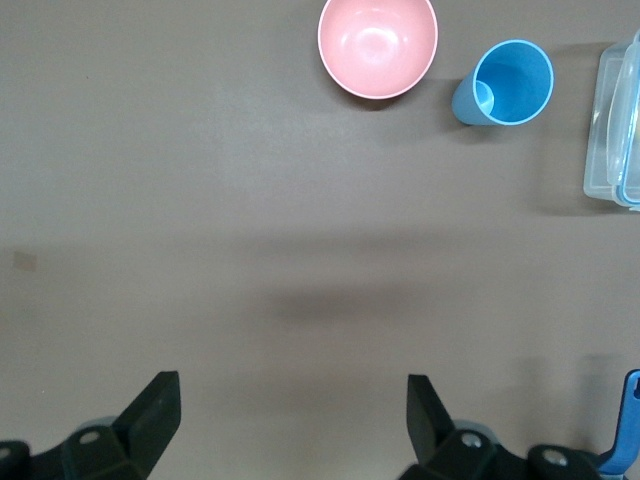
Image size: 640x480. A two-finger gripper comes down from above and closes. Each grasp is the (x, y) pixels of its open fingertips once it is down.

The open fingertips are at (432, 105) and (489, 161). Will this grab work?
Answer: No

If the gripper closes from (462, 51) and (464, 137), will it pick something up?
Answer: No

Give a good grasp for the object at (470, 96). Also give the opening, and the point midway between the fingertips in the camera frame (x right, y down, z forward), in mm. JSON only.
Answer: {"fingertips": [[486, 48], [516, 127]], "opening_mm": 90, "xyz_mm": [194, -166, 416]}

